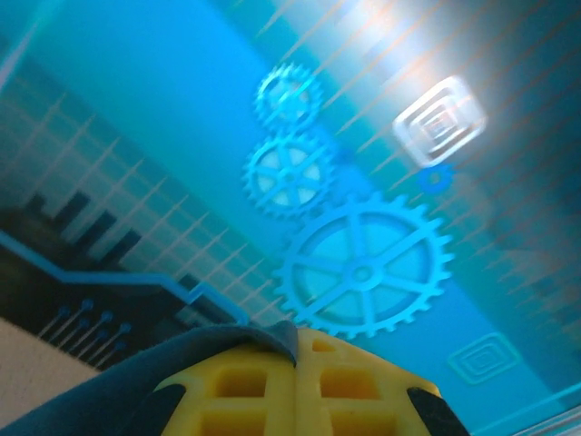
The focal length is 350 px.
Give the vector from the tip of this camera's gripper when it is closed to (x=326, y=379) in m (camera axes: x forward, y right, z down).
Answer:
(-0.022, 0.006, -0.002)

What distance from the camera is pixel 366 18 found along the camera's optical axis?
0.394 m

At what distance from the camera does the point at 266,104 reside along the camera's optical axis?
1.432ft

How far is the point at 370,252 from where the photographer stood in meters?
0.549

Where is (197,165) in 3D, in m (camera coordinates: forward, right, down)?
(0.471, -0.124, -0.069)

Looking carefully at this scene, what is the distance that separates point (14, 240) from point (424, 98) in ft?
1.981

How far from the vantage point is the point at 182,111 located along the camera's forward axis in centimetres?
43.6

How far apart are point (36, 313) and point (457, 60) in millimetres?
725

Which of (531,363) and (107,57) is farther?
(531,363)

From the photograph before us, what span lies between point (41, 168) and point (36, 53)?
0.144m

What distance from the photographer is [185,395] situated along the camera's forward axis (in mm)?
61

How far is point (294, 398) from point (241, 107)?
1.367 ft

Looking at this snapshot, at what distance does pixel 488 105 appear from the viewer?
1.451 feet

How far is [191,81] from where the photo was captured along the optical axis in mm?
420

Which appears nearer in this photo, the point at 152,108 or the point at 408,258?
the point at 152,108

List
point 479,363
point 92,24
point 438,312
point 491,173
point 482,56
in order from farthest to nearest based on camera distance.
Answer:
point 479,363
point 438,312
point 491,173
point 482,56
point 92,24

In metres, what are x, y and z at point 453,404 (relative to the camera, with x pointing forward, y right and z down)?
(0.737, 0.343, 0.394)

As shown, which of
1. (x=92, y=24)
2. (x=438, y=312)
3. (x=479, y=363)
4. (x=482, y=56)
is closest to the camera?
(x=92, y=24)

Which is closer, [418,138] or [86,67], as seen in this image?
[86,67]

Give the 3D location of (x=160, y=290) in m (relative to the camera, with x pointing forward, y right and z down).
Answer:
(0.567, -0.210, 0.117)

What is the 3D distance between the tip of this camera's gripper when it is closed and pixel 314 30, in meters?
0.393

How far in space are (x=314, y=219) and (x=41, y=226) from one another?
39.4 cm

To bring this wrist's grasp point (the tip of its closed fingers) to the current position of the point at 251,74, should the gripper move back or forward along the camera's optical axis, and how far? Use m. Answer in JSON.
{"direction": "forward", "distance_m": 0.326}

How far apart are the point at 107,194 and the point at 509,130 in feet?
1.792

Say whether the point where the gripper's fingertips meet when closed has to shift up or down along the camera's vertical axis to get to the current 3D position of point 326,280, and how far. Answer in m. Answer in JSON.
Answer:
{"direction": "down", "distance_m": 0.067}

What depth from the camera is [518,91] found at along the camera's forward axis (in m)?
0.433

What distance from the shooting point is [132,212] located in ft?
1.637
